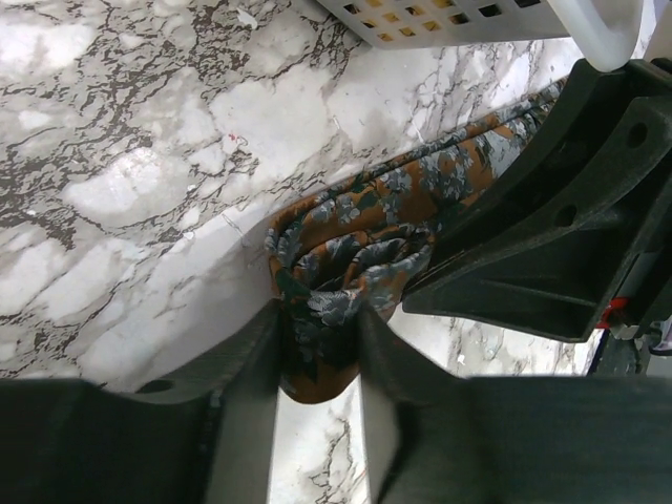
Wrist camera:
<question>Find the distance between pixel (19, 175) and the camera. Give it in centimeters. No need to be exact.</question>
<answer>It's about 12 cm away.</answer>
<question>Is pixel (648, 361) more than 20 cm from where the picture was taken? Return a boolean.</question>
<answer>True</answer>
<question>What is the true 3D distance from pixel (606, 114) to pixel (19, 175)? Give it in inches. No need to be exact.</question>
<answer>~8 in</answer>
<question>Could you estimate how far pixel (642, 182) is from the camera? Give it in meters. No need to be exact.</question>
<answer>0.13 m, roughly.</answer>
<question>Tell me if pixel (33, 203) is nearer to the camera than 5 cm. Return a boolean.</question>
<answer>False</answer>
